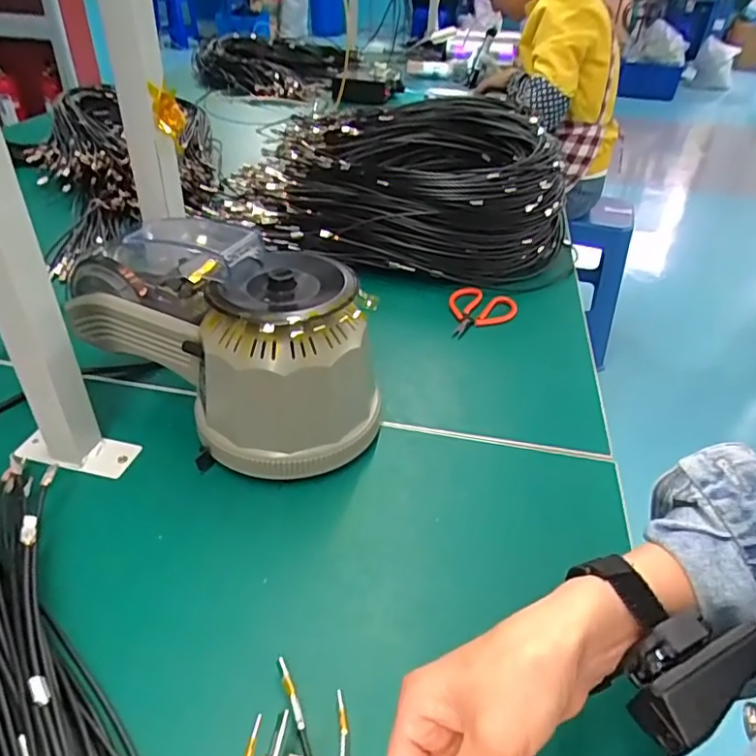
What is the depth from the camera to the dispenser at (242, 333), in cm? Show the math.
Opposite edges: (68, 319), (366, 319)
Actual size parallel to the image plane ≈ 26.2 cm
Size in pixels = 366 − 68 = 298 px
Focal length ≈ 570 px
Distance from the camera = focal length × actual size / size in pixels = 570 × 26.2 / 298 = 50.1 cm
